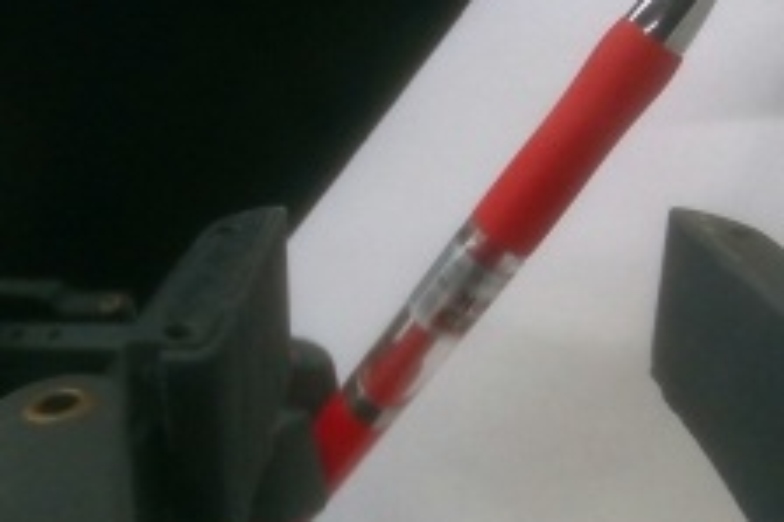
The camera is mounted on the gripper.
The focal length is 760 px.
Question: the depth at the red rubber grip at <631, 64>?
Answer: Around 10.8 cm.

Question: Length of the red rubber grip at <631, 64>?
Answer: I'd guess 3.8 cm.

